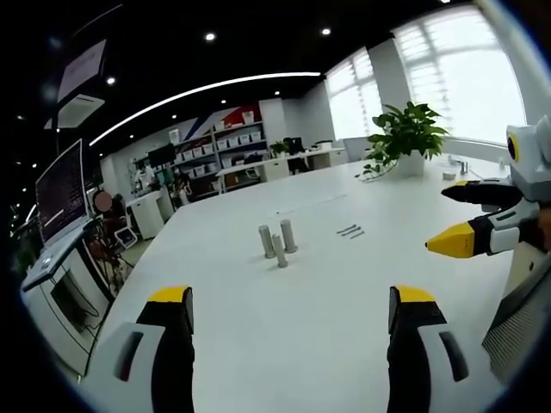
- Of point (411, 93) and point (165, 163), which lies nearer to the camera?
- It's point (411, 93).
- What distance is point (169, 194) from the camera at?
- It's roughly 3.17 m from the lens.
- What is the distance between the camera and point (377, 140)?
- Estimated at 0.71 m.
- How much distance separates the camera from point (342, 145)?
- Its depth is about 4.01 m.
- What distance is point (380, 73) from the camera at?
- Estimated at 2.12 m.
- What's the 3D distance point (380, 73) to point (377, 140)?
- About 2.68 m apart.
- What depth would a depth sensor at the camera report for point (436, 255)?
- Its depth is about 0.23 m.
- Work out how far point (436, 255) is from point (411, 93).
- My estimate is 2.79 m.
